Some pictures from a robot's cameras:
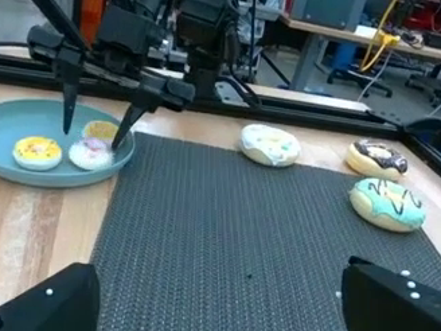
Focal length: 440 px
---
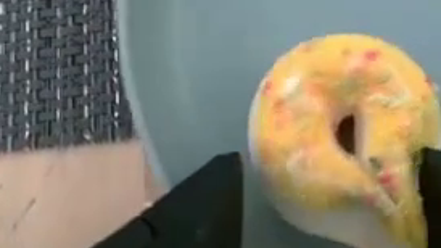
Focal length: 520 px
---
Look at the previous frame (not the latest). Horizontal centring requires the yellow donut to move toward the right.
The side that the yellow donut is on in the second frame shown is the right.
